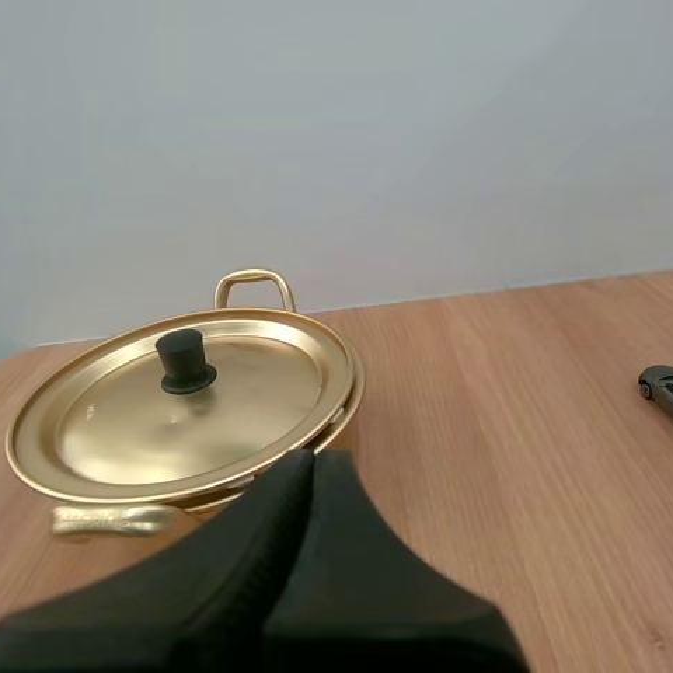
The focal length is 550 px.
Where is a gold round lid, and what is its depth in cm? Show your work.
Position in the image: (140, 421)
Endpoints: (33, 486), (328, 330)
Size in the image = √((328 - 33)² + (486 - 330)²) = 334 px
True size ≈ 16.1 cm
Distance from the camera = focal length × true size / size in the image = 550 × 16.1 / 334 = 26.5 cm
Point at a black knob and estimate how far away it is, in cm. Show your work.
Position in the image: (181, 351)
Endpoints: (173, 331), (193, 391)
Size in the image = √((193 - 173)² + (391 - 331)²) = 63 px
True size ≈ 3.2 cm
Distance from the camera = focal length × true size / size in the image = 550 × 3.2 / 63 = 27.9 cm
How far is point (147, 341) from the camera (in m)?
0.316
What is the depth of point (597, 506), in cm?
27.8
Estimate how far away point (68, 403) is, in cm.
27.7
